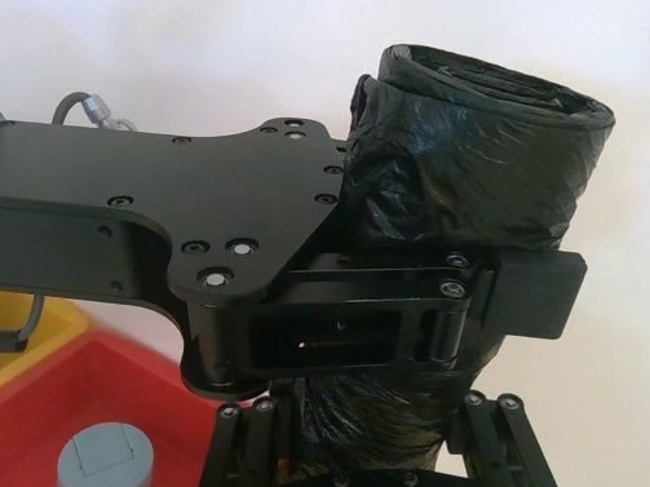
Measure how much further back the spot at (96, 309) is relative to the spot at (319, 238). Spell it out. Twenty-seven centimetres.
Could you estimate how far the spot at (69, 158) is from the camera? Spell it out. Twelve centimetres.
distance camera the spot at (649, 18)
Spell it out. Twenty centimetres.
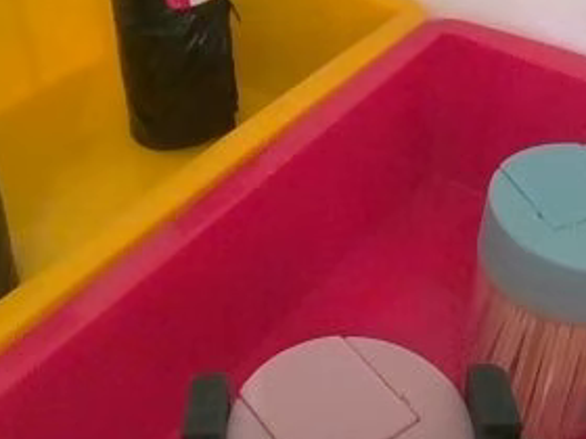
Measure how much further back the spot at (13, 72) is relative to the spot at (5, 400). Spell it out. Eighteen centimetres.
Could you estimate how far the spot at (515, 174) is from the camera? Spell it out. Twenty-one centimetres.
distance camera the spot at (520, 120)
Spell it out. Thirty centimetres.
